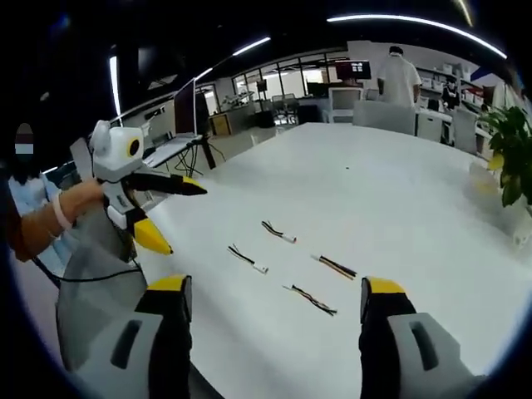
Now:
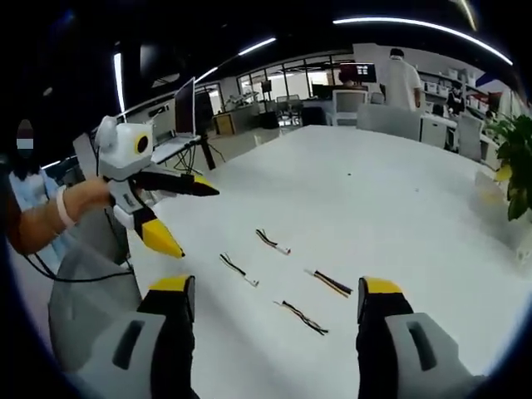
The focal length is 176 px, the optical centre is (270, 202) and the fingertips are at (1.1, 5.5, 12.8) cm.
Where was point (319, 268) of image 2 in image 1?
[323, 254]
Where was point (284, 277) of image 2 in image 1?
[292, 263]
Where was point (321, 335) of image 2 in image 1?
[330, 315]
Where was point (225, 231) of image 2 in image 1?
[231, 225]
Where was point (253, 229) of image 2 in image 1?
[259, 222]
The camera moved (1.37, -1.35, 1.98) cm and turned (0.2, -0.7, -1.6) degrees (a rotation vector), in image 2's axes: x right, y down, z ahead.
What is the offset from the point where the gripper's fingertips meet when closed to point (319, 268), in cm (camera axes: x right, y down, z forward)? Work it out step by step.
In image 1: (323, 254)
Lens distortion: too large to triangulate
Estimated depth ≈ 26.1 cm
Right of the camera ≈ 7.7 cm
Down from the camera ≈ 10.5 cm
Offset = (right, down, depth) − fingertips = (7.7, 10.5, 26.1) − (1.1, 5.5, 12.8) = (6.6, 5.0, 13.3) cm
Between the fingers? no
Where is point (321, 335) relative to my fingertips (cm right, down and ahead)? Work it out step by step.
In image 1: (330, 315)
Lens distortion: too large to triangulate
Estimated depth ≈ 17.2 cm
Right of the camera ≈ 6.5 cm
Down from the camera ≈ 17.0 cm
Offset = (right, down, depth) − fingertips = (6.5, 17.0, 17.2) − (1.1, 5.5, 12.8) = (5.4, 11.5, 4.4) cm
Between the fingers? no
